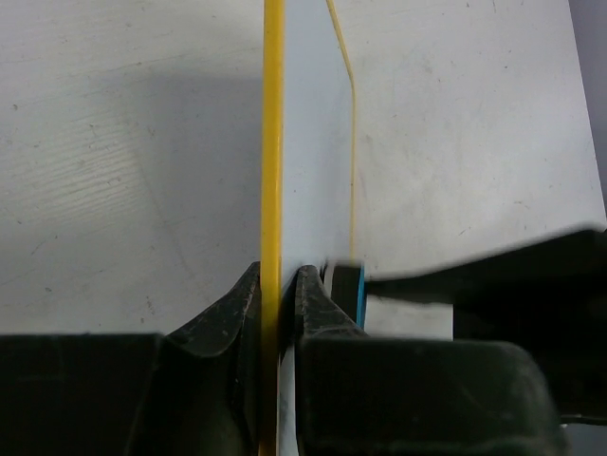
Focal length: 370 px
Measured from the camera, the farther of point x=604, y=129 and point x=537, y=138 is point x=604, y=129.
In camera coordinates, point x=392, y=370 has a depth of 4 cm.
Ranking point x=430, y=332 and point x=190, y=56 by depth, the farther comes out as point x=430, y=332.
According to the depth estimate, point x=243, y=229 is 27 cm from the camera.
